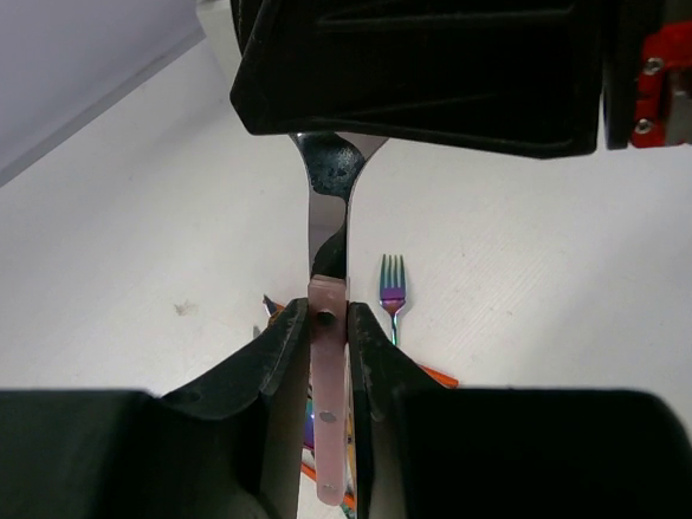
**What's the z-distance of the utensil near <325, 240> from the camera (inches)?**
4.8

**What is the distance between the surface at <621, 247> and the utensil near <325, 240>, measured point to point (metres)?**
0.406

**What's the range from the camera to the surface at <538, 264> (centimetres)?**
43.1

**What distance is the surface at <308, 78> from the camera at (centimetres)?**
9.7

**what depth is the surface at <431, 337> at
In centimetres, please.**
41.5

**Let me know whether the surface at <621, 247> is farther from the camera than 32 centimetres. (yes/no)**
yes

